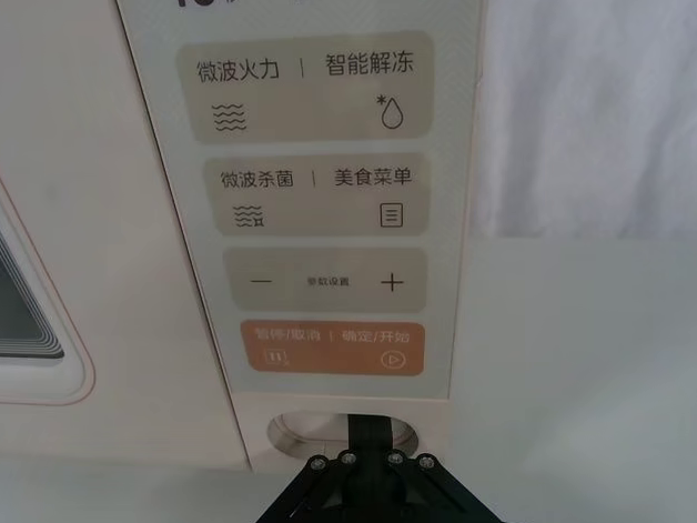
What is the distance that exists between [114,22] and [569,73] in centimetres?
37.3

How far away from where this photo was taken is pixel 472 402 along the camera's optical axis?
227 mm

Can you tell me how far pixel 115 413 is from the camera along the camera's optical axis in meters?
0.174

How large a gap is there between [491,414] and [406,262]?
138mm

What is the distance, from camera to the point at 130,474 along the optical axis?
200 millimetres

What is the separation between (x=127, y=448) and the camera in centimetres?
18.8

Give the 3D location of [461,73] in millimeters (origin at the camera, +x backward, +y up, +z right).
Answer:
(-94, 40, 24)

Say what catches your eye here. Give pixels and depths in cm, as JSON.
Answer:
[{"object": "panel", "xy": [314, 205], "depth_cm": 11.4}, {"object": "orange key", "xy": [322, 349], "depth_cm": 14.0}, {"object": "button", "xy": [324, 431], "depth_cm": 17.3}]

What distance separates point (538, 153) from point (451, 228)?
1.114ft

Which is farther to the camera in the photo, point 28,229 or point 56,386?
point 56,386

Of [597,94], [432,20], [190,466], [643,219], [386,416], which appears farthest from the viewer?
[643,219]

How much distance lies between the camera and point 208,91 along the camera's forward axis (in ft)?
0.332

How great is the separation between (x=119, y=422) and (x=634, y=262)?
348mm

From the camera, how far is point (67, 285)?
14.0cm

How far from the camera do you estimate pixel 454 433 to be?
21.1cm

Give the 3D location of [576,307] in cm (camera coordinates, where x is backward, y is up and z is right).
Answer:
(-28.6, -3.0, 15.0)

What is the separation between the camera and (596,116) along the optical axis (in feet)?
1.244

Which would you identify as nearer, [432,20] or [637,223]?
[432,20]
